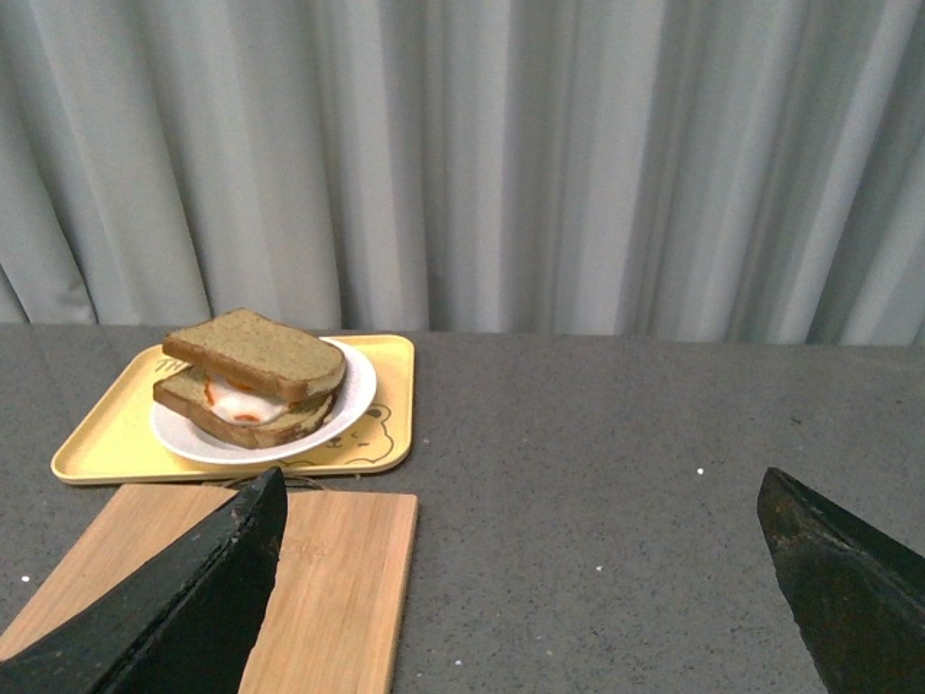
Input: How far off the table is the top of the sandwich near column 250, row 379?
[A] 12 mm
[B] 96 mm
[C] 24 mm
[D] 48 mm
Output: B
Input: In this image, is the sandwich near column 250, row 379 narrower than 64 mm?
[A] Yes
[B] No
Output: B
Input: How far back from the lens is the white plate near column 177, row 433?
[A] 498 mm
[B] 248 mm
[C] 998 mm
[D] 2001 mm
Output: A
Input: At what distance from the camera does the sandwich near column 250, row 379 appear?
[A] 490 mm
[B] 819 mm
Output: A
